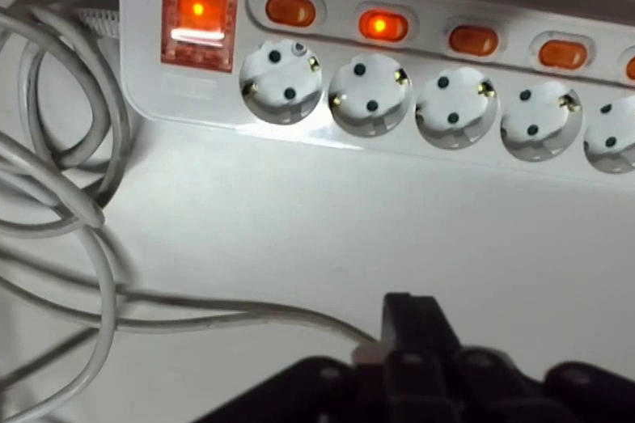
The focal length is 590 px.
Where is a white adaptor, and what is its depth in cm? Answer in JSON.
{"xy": [280, 76], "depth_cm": 28.8}
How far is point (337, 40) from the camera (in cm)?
26.8
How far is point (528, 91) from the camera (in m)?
0.294
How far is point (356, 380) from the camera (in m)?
0.124
